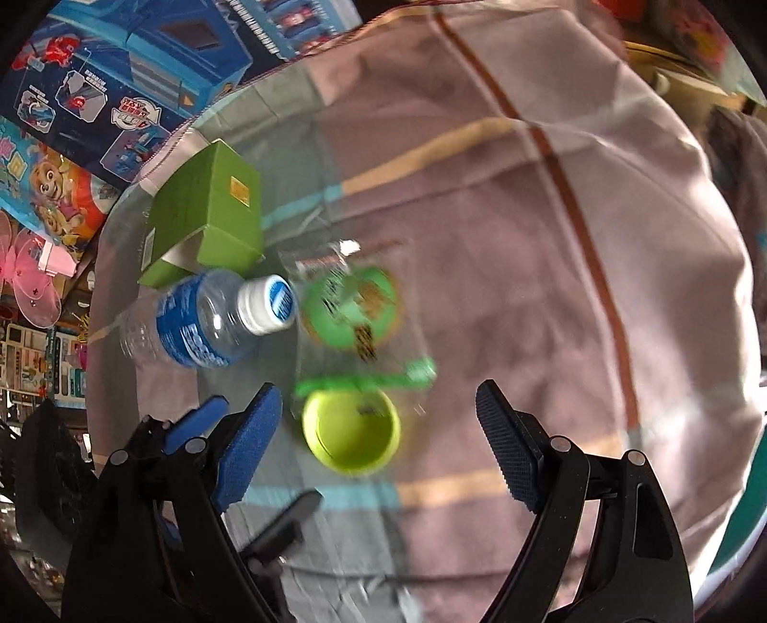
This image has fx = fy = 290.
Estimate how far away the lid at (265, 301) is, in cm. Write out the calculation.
Physical size ≈ 3.0 cm
Edge pixels: (260, 278), (272, 332)
Size in pixels = √((272 - 260)² + (332 - 278)²) = 55 px
Distance from the camera = focal length × physical size / size in pixels = 290 × 3.0 / 55 = 15.8 cm
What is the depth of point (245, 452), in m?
0.077
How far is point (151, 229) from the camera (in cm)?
18.4
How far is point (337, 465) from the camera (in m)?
0.153
